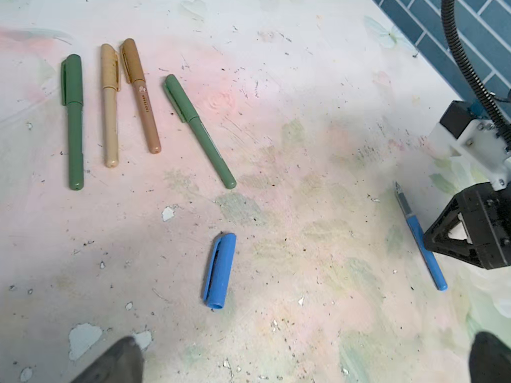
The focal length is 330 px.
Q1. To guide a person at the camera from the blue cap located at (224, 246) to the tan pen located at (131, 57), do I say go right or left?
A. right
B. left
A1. B

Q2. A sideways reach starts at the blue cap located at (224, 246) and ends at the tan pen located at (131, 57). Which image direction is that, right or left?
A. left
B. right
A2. A

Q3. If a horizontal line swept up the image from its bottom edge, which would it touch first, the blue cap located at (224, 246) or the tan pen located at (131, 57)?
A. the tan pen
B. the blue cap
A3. B

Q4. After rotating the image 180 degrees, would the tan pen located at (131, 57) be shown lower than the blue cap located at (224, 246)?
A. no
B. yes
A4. B

